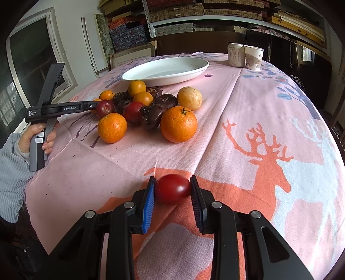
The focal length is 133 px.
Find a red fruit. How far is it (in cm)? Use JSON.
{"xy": [172, 189], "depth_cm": 10.1}
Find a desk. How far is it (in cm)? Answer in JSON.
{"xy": [248, 129], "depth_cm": 16.3}
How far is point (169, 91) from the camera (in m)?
0.279
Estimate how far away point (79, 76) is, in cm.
103.3
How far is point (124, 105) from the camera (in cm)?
23.3
